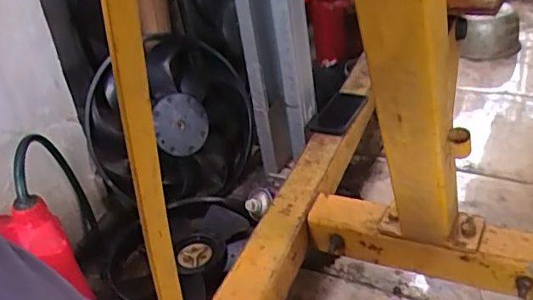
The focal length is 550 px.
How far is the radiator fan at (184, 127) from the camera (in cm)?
113.0
